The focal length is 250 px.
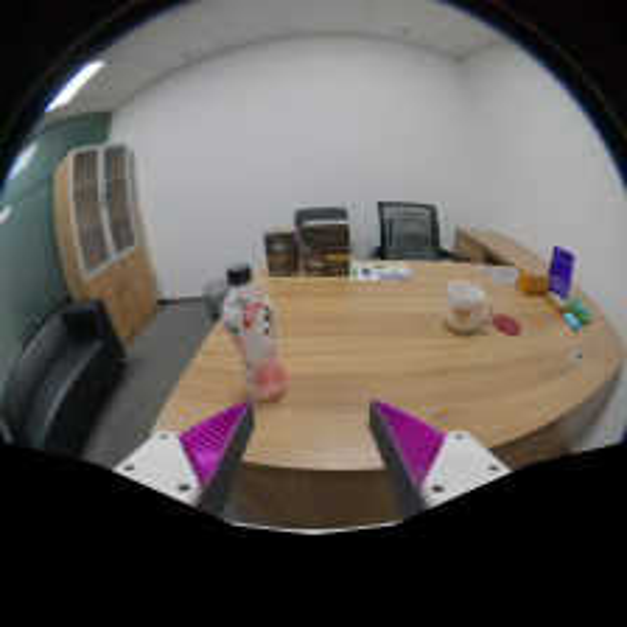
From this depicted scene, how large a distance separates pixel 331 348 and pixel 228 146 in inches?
75.38

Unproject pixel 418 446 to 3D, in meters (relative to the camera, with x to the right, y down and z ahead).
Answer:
(0.050, 0.064, 0.096)

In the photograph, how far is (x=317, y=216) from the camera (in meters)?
1.61

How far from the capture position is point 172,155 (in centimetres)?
154.7

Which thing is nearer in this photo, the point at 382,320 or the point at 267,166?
the point at 382,320

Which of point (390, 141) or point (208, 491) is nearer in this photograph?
point (208, 491)

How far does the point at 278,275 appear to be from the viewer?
78.6 centimetres

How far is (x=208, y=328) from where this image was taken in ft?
6.12

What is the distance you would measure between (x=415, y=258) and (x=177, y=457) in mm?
1494

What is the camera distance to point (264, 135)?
1506 millimetres

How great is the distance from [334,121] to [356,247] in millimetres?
1067

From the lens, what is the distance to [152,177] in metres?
1.64

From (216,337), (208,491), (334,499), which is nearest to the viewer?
(208,491)

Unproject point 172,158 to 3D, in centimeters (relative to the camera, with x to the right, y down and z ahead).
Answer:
(-126.5, -137.9, 156.2)

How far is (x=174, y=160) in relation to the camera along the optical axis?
1579mm

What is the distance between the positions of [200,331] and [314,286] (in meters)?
1.48

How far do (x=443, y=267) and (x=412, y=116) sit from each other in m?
1.51

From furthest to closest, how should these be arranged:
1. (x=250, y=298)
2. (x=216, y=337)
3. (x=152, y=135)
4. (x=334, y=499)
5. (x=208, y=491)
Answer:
(x=152, y=135) > (x=216, y=337) > (x=334, y=499) > (x=250, y=298) > (x=208, y=491)

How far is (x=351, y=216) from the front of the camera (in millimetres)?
1816

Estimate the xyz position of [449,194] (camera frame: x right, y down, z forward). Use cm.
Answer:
(112.2, -98.1, 162.8)

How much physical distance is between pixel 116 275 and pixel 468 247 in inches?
107.49

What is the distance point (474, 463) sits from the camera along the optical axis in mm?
66

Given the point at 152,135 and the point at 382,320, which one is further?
the point at 152,135
